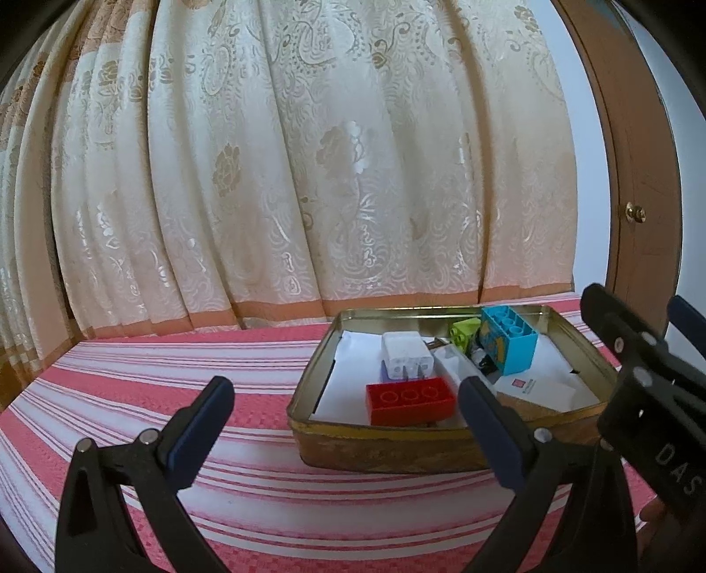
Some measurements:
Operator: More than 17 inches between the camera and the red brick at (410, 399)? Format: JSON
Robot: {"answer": false}
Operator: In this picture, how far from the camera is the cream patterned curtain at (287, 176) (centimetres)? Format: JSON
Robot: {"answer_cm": 35.1}
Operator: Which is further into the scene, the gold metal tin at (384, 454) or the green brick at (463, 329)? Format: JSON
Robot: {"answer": "green brick"}
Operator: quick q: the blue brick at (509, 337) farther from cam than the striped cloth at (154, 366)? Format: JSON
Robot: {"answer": false}
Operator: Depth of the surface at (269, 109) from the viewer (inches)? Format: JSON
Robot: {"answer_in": 11.9}
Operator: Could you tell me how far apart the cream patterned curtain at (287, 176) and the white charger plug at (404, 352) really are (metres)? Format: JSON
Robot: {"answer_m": 0.291}
